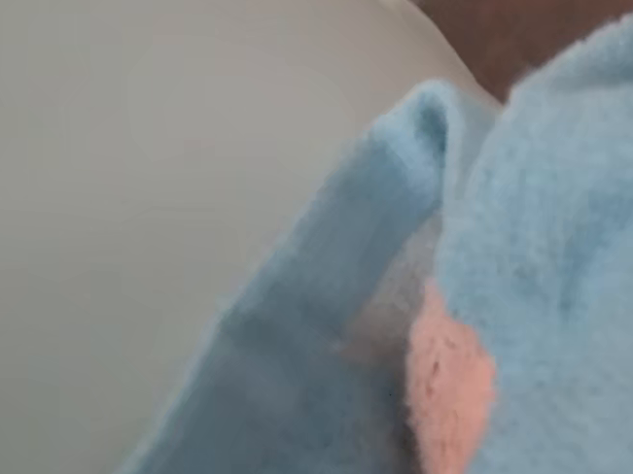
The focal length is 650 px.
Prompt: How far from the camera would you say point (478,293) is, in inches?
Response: The camera is 2.9 inches from point (478,293).

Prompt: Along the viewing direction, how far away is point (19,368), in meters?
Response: Roughly 0.085 meters from the viewpoint.

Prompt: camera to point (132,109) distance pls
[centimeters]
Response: 9.4 centimeters or so.

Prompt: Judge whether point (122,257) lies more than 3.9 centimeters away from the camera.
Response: yes

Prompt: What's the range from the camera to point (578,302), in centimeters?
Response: Roughly 6.0 centimeters from the viewpoint.

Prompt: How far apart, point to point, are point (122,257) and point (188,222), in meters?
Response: Straight line: 0.009 meters.

